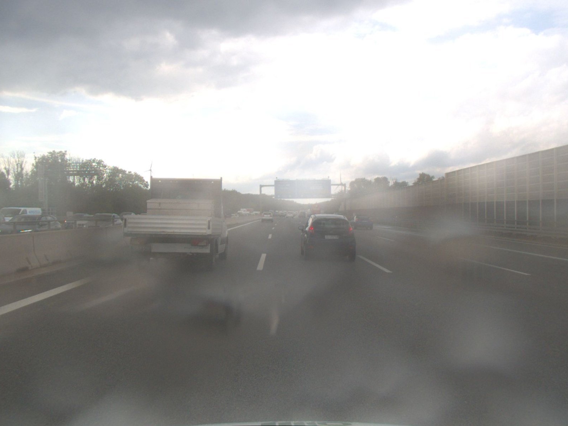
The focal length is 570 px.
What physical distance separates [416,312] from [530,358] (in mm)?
2783

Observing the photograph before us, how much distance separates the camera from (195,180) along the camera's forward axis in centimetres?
1448

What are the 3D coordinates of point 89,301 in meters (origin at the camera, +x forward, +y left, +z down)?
(9.47, 3.23, 1.40)

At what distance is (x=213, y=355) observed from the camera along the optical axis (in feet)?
20.2

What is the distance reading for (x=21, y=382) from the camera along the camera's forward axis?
5253 mm

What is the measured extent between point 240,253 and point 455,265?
7839 millimetres

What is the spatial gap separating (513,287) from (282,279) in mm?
5084

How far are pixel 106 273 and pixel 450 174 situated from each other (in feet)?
162

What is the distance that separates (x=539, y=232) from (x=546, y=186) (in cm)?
384

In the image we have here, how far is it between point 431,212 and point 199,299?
225 ft

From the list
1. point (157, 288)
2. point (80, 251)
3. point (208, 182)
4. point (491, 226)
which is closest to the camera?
point (157, 288)

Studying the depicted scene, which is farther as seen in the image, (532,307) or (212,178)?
(212,178)

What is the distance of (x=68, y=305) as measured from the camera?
29.8 feet

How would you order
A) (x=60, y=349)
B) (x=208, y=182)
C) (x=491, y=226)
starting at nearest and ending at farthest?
(x=60, y=349) < (x=208, y=182) < (x=491, y=226)

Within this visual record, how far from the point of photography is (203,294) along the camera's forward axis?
1057 centimetres

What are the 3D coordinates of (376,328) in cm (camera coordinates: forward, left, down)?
(773, -125, 148)

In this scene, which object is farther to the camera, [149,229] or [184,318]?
[149,229]

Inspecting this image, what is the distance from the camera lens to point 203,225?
11767mm

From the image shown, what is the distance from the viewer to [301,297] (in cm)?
1071

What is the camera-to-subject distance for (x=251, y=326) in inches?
309

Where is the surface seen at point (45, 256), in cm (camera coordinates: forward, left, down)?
(1446, 604, 104)

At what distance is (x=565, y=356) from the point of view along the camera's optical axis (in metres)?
6.40

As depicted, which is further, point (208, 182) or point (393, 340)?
point (208, 182)
